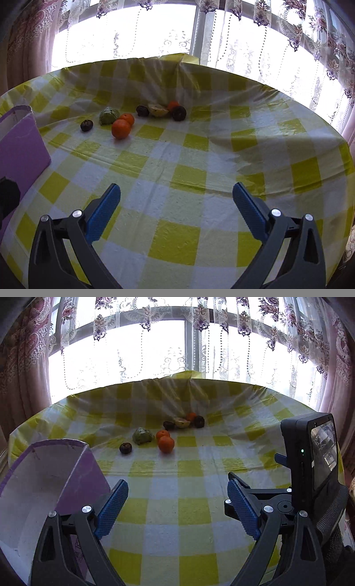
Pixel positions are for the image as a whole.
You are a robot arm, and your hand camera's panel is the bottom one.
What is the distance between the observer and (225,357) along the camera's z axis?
451 millimetres

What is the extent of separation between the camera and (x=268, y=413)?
37.5 centimetres

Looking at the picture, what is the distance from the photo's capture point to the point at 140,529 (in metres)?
0.194

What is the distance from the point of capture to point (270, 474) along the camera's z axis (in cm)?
28.3

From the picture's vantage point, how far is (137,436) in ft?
1.285

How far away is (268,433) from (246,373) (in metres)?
0.310

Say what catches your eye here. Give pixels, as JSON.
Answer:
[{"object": "purple-edged box", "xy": [44, 475]}]

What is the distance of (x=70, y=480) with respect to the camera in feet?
0.438

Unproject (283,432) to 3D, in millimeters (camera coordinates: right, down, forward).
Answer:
(84, -10, 86)

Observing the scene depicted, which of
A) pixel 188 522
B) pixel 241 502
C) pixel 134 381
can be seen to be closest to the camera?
pixel 241 502

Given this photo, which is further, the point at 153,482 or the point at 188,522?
the point at 153,482

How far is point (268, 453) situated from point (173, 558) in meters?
0.349

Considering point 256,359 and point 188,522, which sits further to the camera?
point 256,359

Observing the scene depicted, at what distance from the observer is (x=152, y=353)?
456mm

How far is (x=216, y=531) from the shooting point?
0.189 m

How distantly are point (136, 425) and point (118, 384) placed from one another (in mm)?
170

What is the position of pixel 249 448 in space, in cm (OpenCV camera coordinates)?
(21.0, 1.0, 36.8)

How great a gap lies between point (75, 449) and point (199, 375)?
1.541ft
